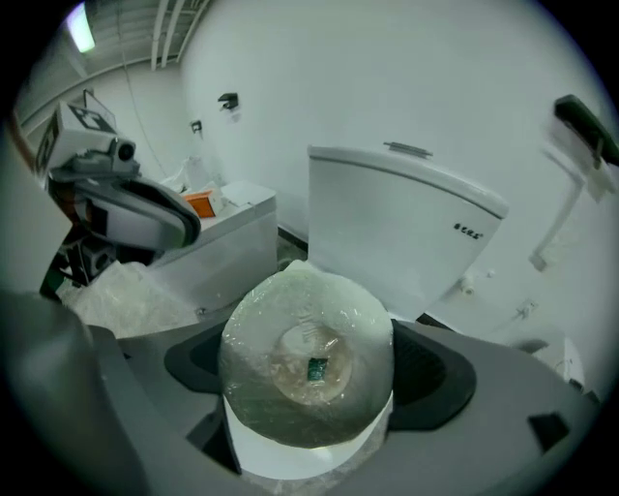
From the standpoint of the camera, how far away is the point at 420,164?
0.513 ft

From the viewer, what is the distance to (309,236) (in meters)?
0.396

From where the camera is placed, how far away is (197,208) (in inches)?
18.36

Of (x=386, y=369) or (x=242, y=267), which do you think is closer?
(x=386, y=369)

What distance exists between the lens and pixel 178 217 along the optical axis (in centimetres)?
7.6

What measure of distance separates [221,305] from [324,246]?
698 millimetres

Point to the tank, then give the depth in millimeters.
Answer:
(406, 228), 215 millimeters

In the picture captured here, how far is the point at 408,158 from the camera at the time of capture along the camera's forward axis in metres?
0.169

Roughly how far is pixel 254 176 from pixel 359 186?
1109mm

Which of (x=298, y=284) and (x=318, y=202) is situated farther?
(x=318, y=202)

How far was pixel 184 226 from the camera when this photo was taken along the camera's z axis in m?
0.076

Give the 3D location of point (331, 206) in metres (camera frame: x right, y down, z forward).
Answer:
(0.045, -0.086, 0.296)

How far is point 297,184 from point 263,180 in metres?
0.374

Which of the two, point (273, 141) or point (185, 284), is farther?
point (273, 141)

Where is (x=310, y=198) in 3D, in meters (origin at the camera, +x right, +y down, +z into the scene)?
(0.003, -0.113, 0.319)

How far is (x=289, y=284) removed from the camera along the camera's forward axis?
7.2 centimetres

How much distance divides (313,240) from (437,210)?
0.288 meters

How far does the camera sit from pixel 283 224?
3.780 feet
